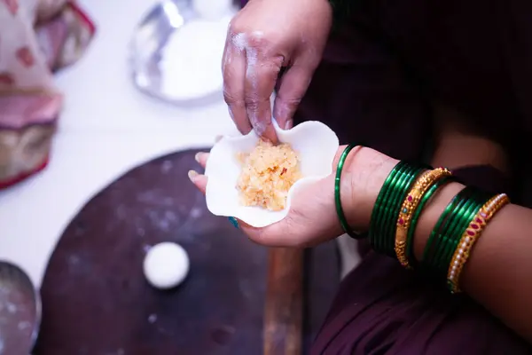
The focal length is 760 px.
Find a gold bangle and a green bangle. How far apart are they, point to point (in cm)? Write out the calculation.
Gold bangle: at (472, 239), depth ≈ 44.1 cm
Green bangle: at (391, 207), depth ≈ 46.2 cm
Offset across the image ≈ 4.7 cm
Depth offset = 46.2 − 44.1 = 2.1 cm
Total distance = √(offset across the image² + depth offset²) = √(4.7² + 2.1²) = 5.1 cm
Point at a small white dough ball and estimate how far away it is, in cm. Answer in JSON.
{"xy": [166, 265], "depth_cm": 65.0}
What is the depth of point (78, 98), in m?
0.800
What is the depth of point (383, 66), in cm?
58.1
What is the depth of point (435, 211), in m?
0.460
